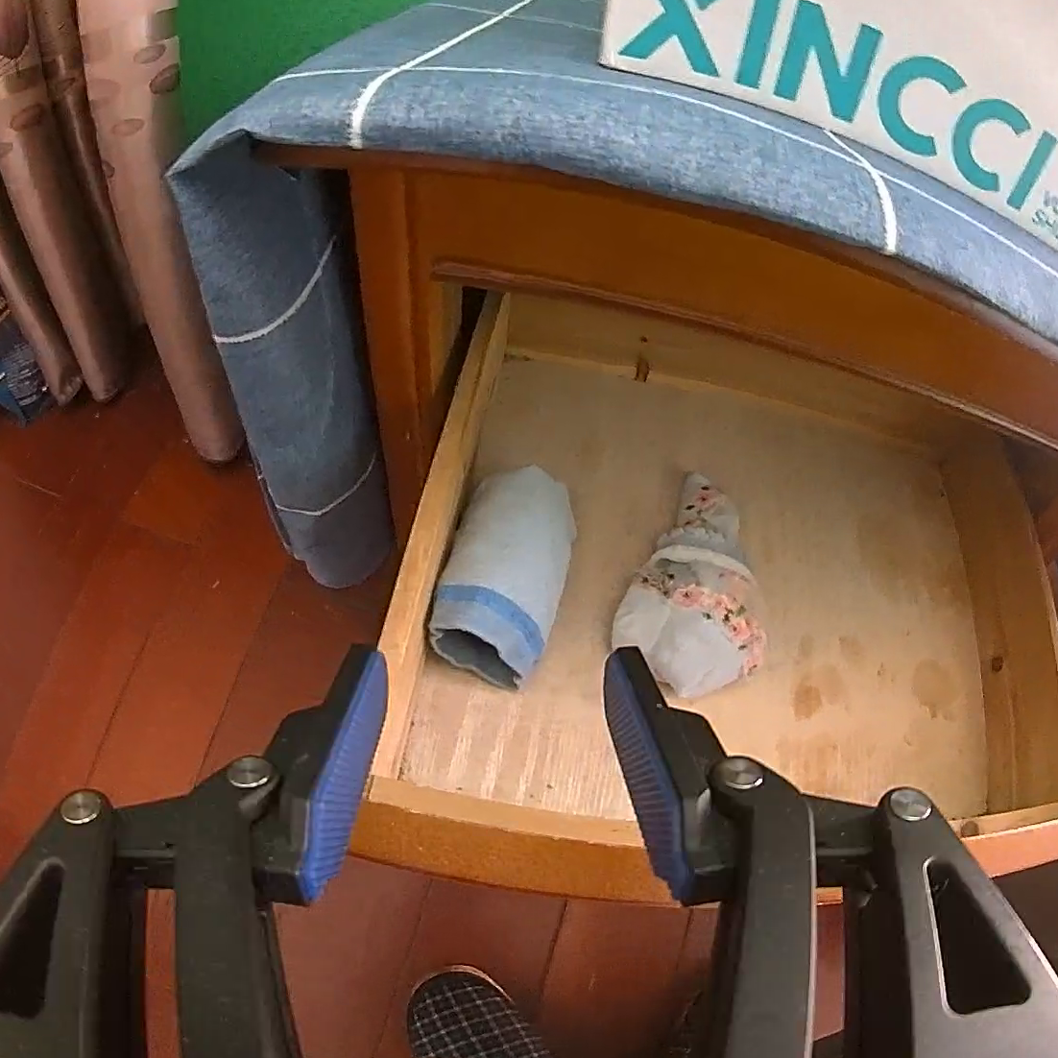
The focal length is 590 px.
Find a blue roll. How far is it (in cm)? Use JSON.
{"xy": [504, 578], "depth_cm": 24.1}
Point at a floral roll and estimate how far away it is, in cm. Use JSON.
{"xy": [696, 607], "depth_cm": 25.3}
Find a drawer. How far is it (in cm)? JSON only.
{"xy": [840, 530], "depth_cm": 32.2}
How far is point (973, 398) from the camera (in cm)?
19.0
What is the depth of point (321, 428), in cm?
24.7
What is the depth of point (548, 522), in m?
0.272
